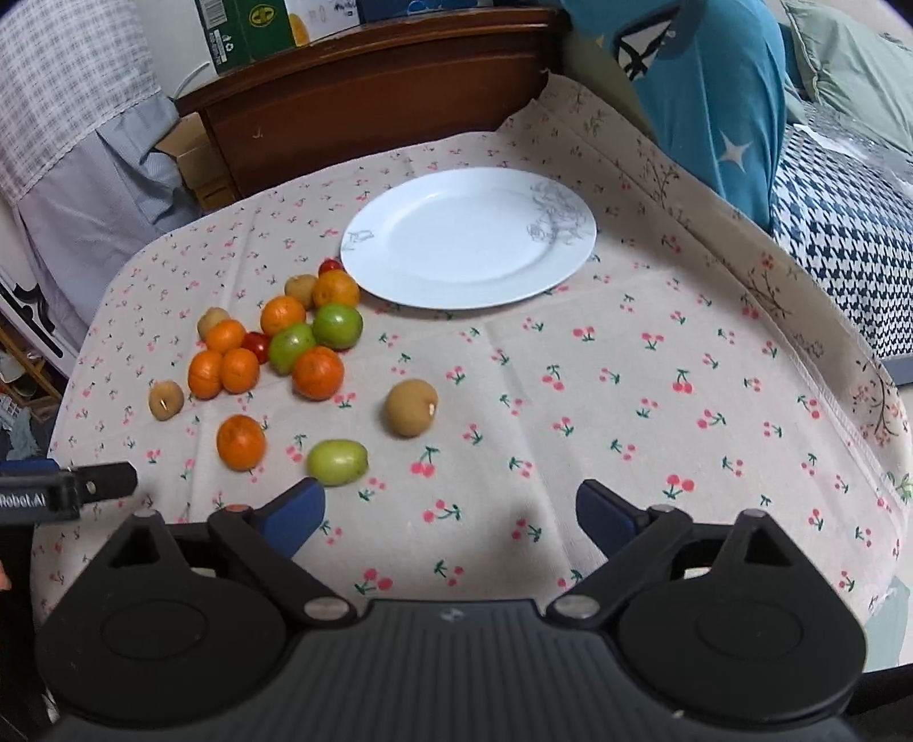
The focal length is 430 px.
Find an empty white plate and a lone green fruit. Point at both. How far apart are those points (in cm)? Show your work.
Empty white plate: at (467, 237), depth ≈ 32.9 cm
Lone green fruit: at (336, 461), depth ≈ 20.3 cm
Gap across the image ≈ 17.1 cm
Depth gap = 32.9 − 20.3 = 12.6 cm
Total distance = √(gap across the image² + depth gap²) = √(17.1² + 12.6²) = 21.2 cm
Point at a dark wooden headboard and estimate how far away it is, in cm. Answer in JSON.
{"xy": [365, 86], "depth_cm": 41.0}
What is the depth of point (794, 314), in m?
0.201
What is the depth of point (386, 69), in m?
0.395
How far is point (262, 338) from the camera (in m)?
0.275
